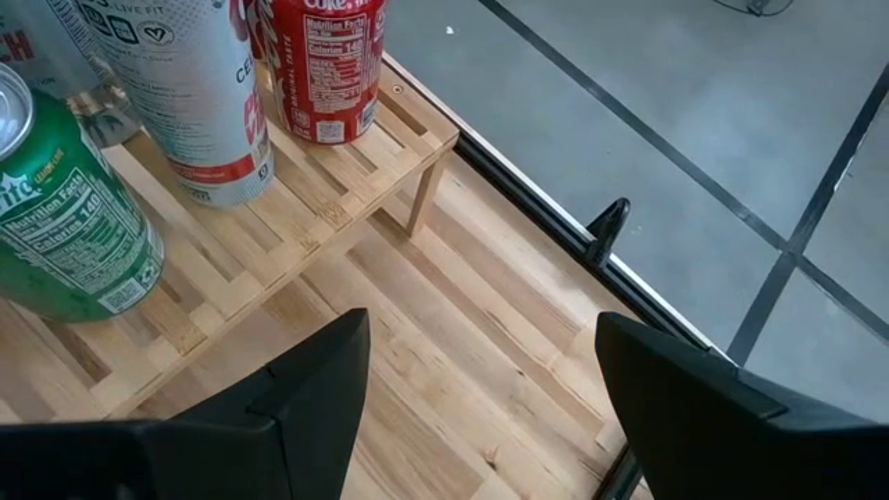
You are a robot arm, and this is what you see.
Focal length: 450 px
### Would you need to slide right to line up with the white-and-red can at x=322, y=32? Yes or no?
No

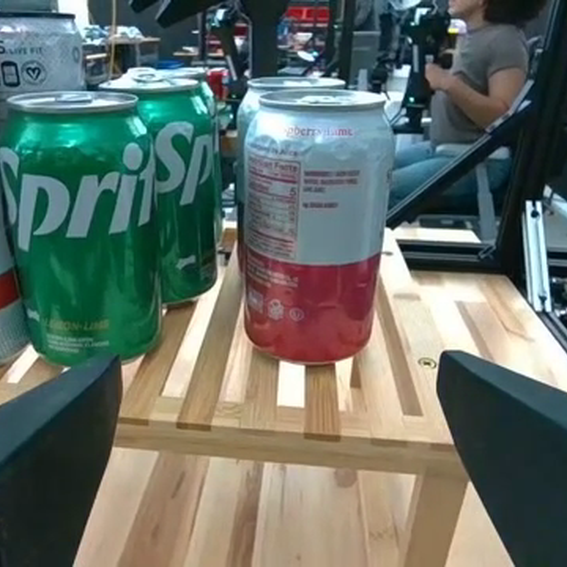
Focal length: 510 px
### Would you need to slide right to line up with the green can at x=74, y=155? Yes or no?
No

